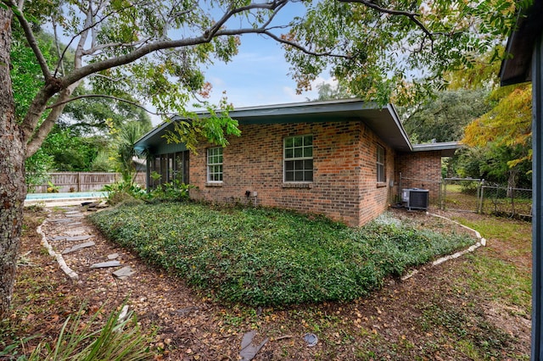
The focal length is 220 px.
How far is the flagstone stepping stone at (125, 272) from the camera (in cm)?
348.8
